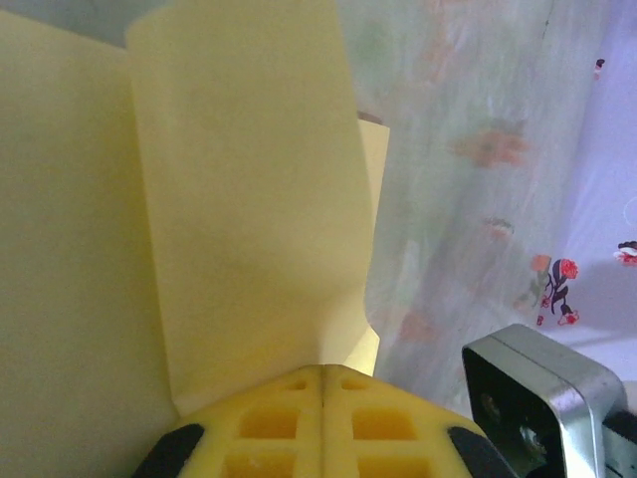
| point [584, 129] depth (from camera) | 22 in |
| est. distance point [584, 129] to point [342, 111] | 25 in |
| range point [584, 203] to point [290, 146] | 25 in |
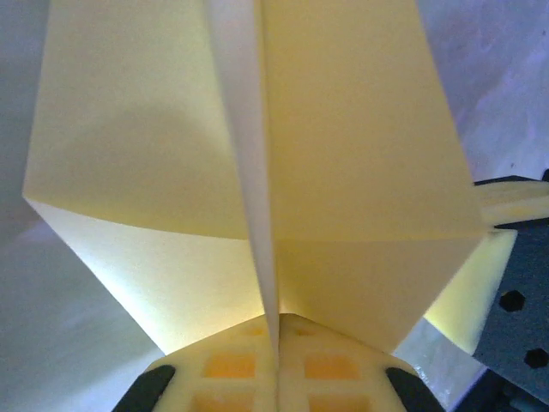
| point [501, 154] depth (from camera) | 7 in |
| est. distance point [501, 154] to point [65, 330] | 9 in |
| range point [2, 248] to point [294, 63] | 3 in |
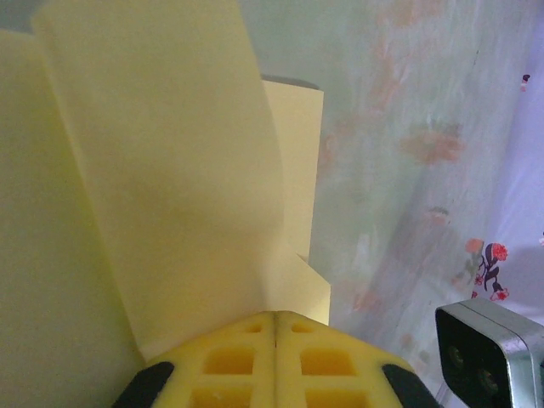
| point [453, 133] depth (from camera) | 9 in |
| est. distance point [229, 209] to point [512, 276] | 26 in |
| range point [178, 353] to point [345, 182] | 3 in |
